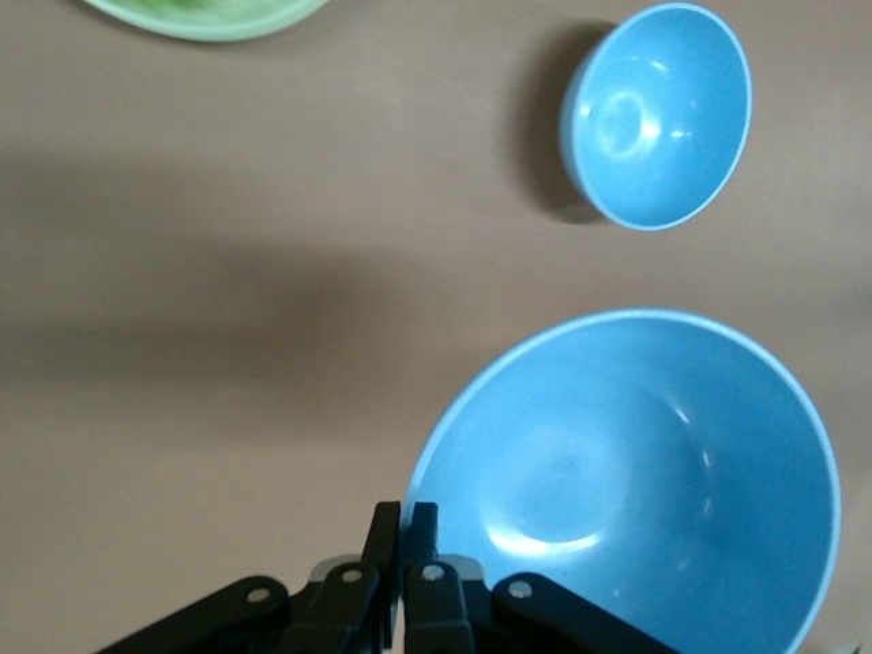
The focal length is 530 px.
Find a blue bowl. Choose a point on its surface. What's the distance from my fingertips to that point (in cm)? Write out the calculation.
Where the fingertips would meet: pixel (407, 532), depth ≈ 16.4 cm
Blue bowl: pixel (636, 457), depth ≈ 18.4 cm
Forward = object depth - fingertip depth = 18.4 - 16.4 = 2.0 cm
Right of the fingertips ≈ 7.9 cm
Down from the fingertips ≈ -1.9 cm
Total distance = √(forward² + right² + down²) = √(2.0² + 7.9² + (-1.9)²) = 8.4 cm
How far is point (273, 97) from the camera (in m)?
0.307
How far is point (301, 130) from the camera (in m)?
0.318
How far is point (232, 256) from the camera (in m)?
0.330
